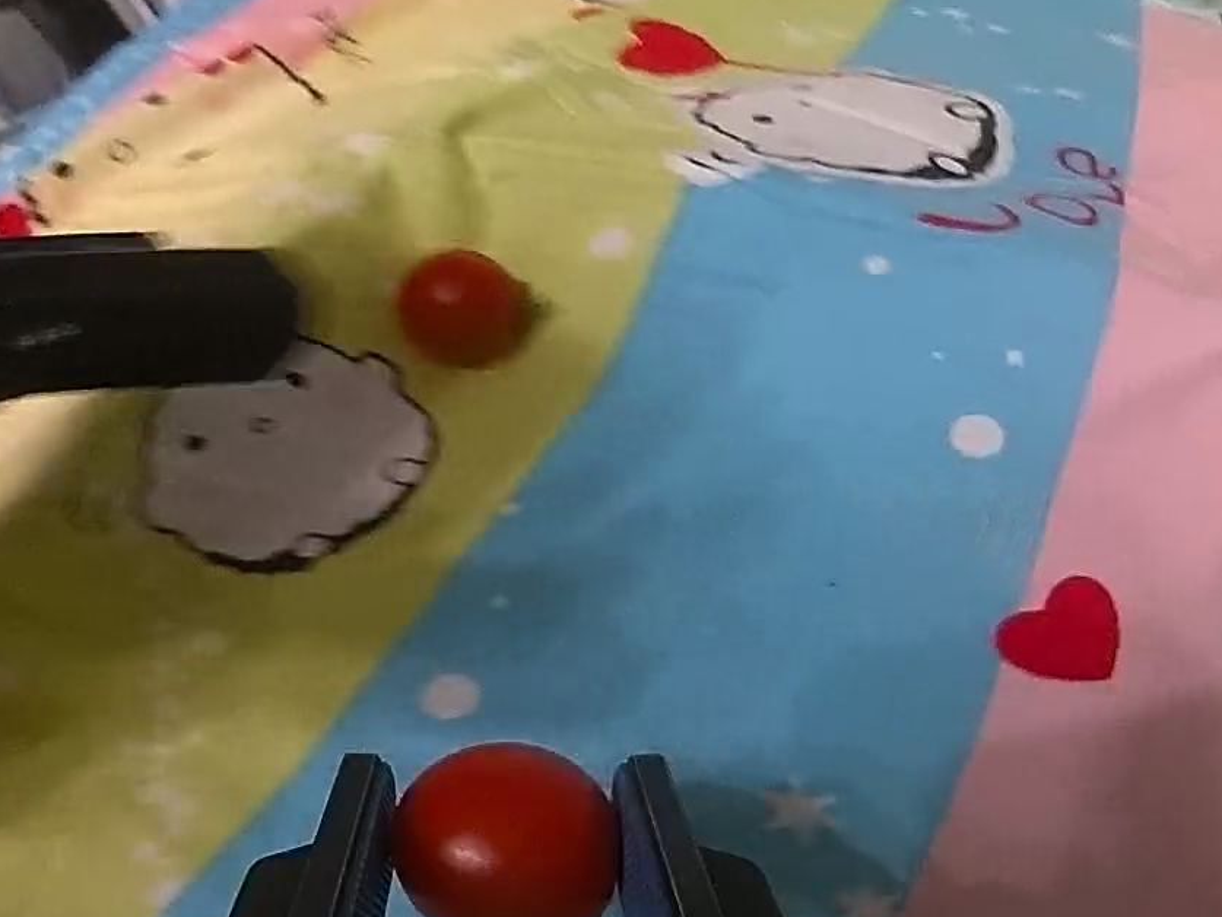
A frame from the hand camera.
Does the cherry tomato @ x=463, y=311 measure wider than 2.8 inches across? no
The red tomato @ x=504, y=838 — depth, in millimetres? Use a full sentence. The red tomato @ x=504, y=838 sits 103 millimetres from the camera.
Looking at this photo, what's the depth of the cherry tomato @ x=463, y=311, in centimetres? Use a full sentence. The camera is separated from the cherry tomato @ x=463, y=311 by 23.1 centimetres.
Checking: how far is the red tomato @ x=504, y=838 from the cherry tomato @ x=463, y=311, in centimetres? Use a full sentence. Measured point to point, the red tomato @ x=504, y=838 and the cherry tomato @ x=463, y=311 are 16.1 centimetres apart.
